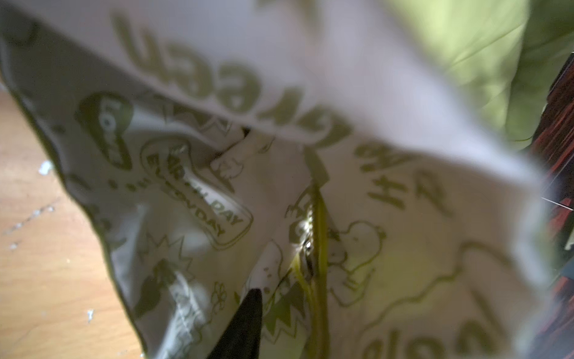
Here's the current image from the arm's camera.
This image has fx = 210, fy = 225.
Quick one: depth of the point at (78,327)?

Estimated at 5.5 in.

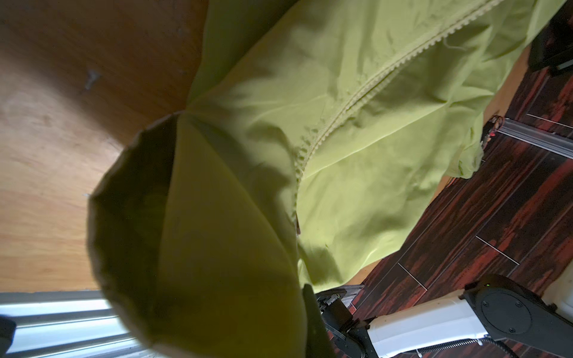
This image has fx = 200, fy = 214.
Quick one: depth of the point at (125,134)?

Estimated at 3.9 in.

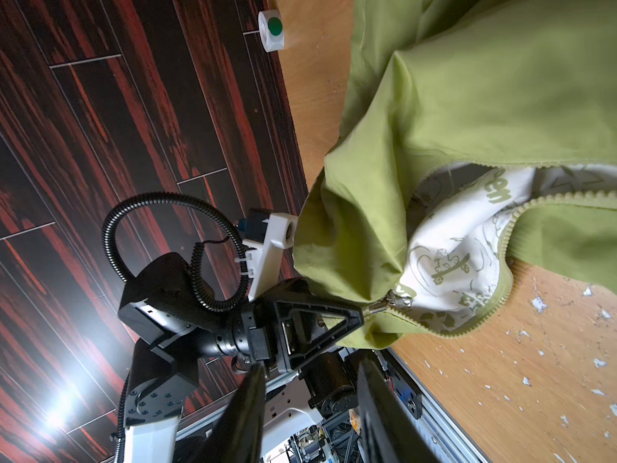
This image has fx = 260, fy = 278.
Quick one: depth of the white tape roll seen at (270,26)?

Estimated at 16.6 in.

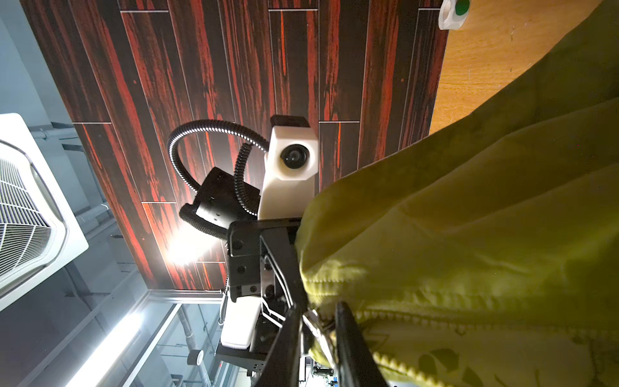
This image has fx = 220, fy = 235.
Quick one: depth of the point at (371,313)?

Estimated at 4.0 in.

